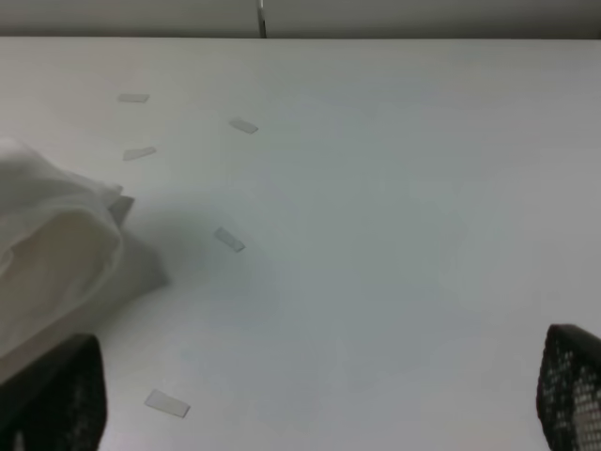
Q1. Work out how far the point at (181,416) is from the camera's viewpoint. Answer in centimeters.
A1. 35.3

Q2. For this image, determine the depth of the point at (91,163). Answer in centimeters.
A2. 52.6

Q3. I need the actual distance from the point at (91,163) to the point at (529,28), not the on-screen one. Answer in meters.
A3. 0.509

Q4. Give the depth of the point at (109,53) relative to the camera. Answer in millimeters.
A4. 665

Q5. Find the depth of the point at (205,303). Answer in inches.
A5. 16.1

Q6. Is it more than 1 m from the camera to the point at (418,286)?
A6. No.

